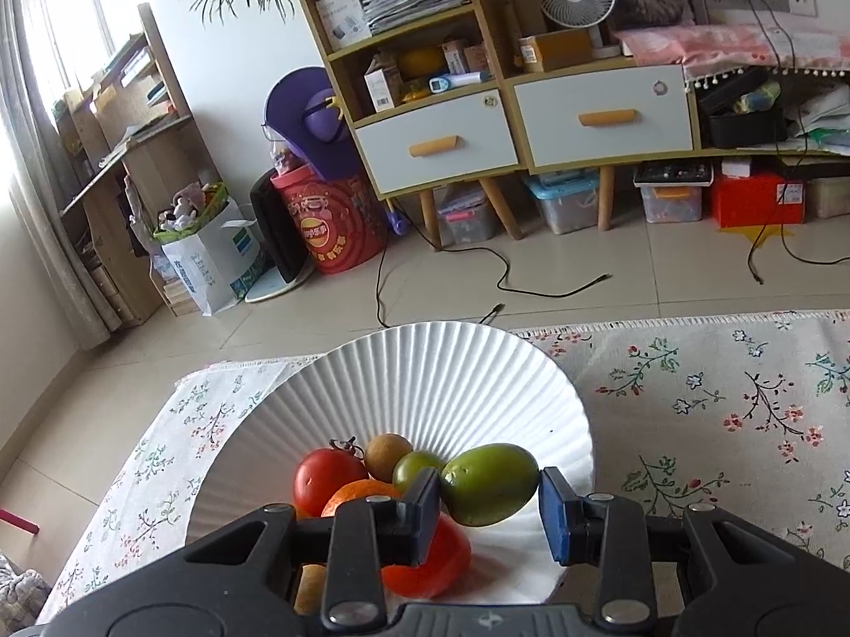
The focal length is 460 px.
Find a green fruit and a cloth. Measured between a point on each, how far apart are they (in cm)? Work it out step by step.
Green fruit: pixel (490, 483), depth ~ 13.1 cm
Cloth: pixel (803, 421), depth ~ 19.2 cm
Gap in the image plane ~ 15.8 cm
Depth gap = 19.2 - 13.1 = 6.1 cm
Distance = sqrt(gap in the image plane**2 + depth gap**2) = sqrt(15.8**2 + 6.1**2) = 16.9 cm
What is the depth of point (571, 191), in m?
1.00
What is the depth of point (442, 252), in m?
1.17
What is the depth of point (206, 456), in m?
0.30
